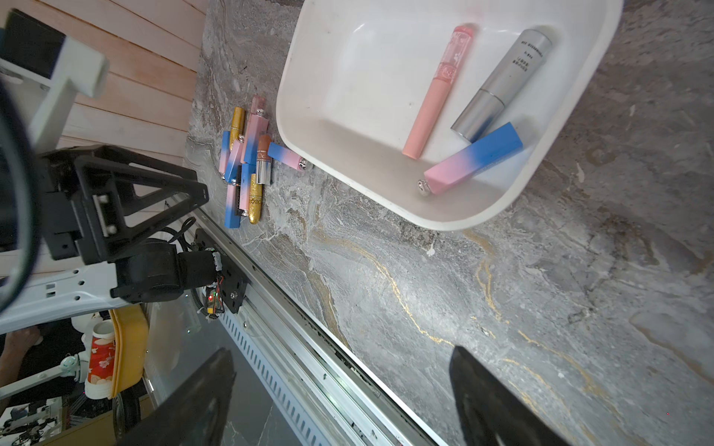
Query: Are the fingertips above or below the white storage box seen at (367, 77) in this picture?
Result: Below.
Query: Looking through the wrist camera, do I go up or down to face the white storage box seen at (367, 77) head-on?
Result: Up.
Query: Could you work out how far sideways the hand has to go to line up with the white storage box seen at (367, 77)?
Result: Right: 2.3 centimeters.
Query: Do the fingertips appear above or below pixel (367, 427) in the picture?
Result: Above.
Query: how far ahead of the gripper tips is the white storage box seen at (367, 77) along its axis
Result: 25.5 centimeters.
